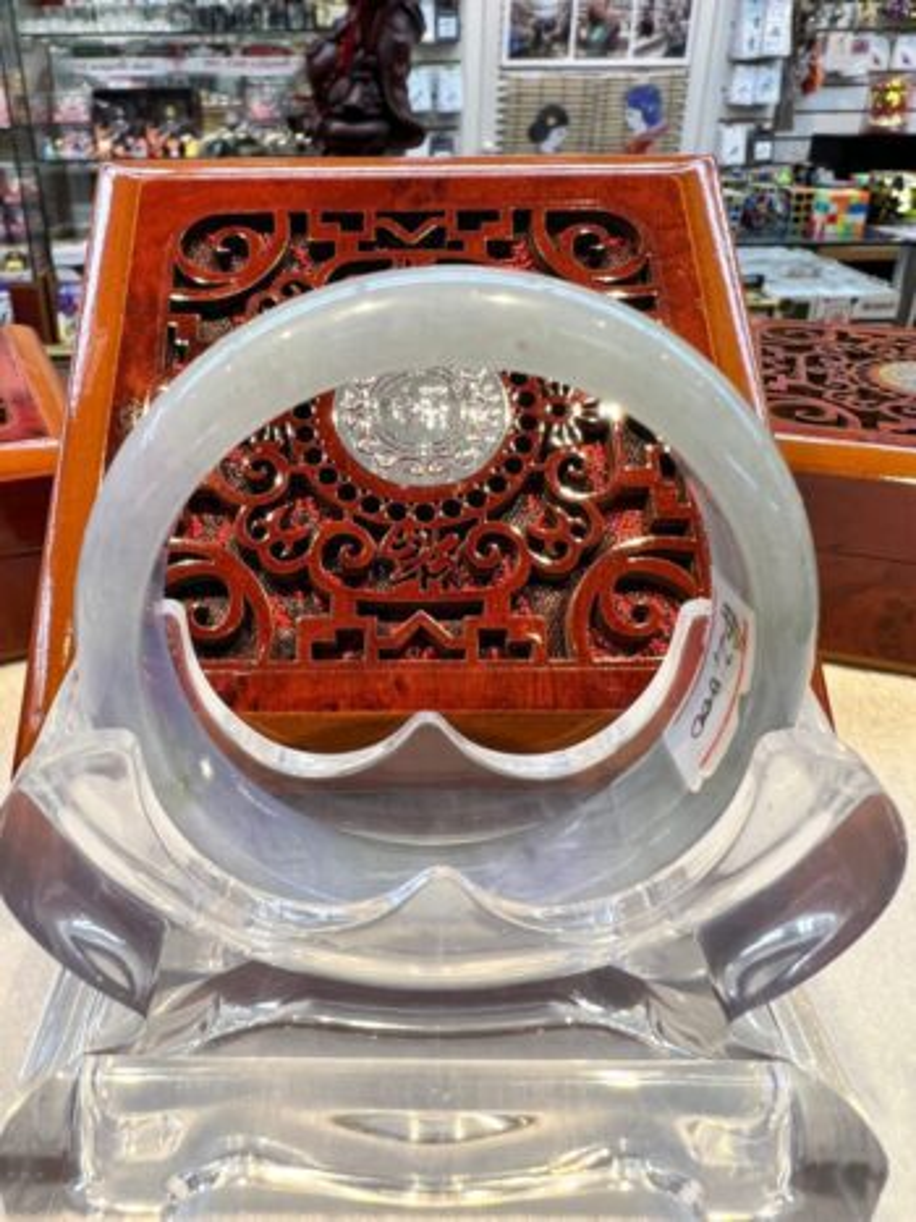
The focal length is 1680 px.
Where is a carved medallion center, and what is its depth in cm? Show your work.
Position in the image: (422, 425)
Opposite edges: (336, 427), (509, 419)
Span in pixels = sqrt((509 - 336)**2 + (427 - 419)**2) = 173 px
True span ~ 2.5 cm
Distance from the camera = focal length * true span / span in pixels = 1680 * 2.5 / 173 = 24.3 cm
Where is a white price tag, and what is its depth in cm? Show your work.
Position in the image: (715, 689)
Opposite edges: (689, 788), (739, 597)
Span in pixels = sqrt((739 - 689)**2 + (788 - 597)**2) = 197 px
True span ~ 2.3 cm
Distance from the camera = focal length * true span / span in pixels = 1680 * 2.3 / 197 = 19.6 cm
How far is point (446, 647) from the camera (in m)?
0.24
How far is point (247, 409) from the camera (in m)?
0.17
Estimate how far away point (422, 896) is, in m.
0.18
